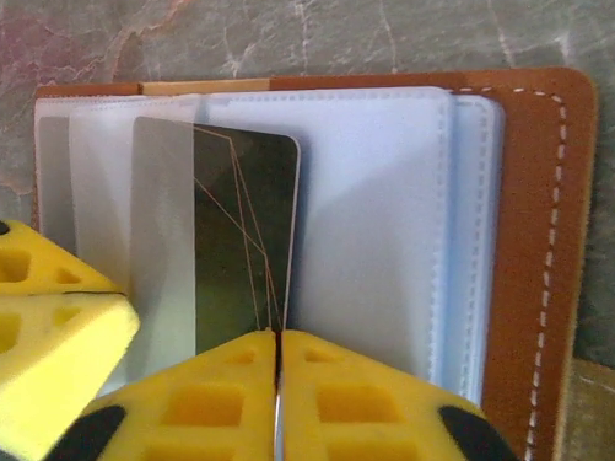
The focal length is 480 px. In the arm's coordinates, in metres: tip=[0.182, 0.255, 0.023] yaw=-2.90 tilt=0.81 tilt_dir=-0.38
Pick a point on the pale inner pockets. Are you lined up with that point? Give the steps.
Pale inner pockets: at (375, 229)
Going straight down, the gripper lands at: (310, 342)
Error right in the picture ≈ 0.019 m
Error up in the picture ≈ 0.026 m
Picture right, in the arm's axes = (cos(yaw), sin(yaw)) = (cos(-2.90), sin(-2.90)) = (-0.971, -0.239)
Picture up, in the arm's axes = (-sin(yaw), cos(yaw)) = (0.239, -0.971)
Move = error right × picture right + error up × picture up = 0.019 × (-0.971, -0.239) + 0.026 × (0.239, -0.971) = (-0.012, -0.030) m
New position = tip + move = (0.182, 0.255) + (-0.012, -0.030) = (0.170, 0.225) m
Distance to move = √((-0.012)² + (-0.030)²) = 0.032 m
Lined up (within 0.02 m)? 0.032 ≥ 0.02, so no
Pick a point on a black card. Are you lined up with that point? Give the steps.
Black card: at (246, 229)
Going straight down, the gripper lands at: (310, 342)
Error right in the picture ≈ -0.010 m
Error up in the picture ≈ 0.024 m
Picture right, in the arm's axes = (cos(yaw), sin(yaw)) = (cos(-2.90), sin(-2.90)) = (-0.971, -0.239)
Picture up, in the arm's axes = (-sin(yaw), cos(yaw)) = (0.239, -0.971)
Move = error right × picture right + error up × picture up = -0.010 × (-0.971, -0.239) + 0.024 × (0.239, -0.971) = (0.015, -0.021) m
New position = tip + move = (0.182, 0.255) + (0.015, -0.021) = (0.197, 0.234) m
Distance to move = √(0.015² + (-0.021)²) = 0.026 m
Lined up (within 0.02 m)? 0.026 ≥ 0.02, so no
